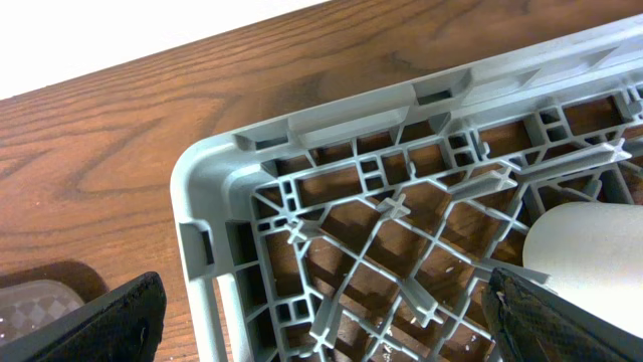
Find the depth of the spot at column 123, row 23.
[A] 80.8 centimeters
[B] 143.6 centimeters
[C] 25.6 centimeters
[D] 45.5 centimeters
C

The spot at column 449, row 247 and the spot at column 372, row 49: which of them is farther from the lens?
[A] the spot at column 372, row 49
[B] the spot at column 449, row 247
A

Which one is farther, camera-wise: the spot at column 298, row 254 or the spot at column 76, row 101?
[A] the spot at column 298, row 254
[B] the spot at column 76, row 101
B

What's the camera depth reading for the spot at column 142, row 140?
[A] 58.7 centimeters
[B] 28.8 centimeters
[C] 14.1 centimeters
B

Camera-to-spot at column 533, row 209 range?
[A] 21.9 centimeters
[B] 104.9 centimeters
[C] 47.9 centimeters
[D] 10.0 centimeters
A

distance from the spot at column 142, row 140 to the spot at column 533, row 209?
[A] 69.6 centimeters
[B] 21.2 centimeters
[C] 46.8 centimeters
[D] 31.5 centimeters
D

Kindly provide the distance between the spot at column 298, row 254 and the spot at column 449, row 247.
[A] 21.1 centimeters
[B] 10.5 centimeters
B

